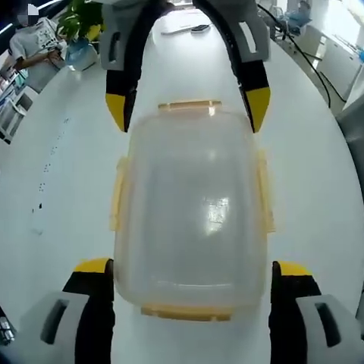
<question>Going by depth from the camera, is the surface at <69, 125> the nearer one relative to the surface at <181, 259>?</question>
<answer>no</answer>
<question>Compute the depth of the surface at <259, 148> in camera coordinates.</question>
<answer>0.194 metres</answer>
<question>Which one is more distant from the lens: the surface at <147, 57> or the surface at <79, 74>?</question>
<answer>the surface at <79, 74></answer>
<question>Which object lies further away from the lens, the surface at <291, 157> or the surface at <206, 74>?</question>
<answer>the surface at <206, 74></answer>
